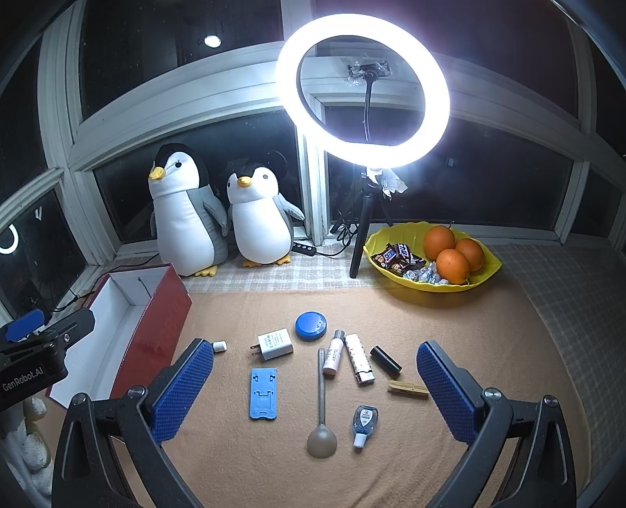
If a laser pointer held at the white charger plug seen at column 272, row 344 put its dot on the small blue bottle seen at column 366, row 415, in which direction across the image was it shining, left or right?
Right.
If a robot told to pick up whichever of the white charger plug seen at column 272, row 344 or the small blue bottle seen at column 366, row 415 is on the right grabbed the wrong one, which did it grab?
The white charger plug.
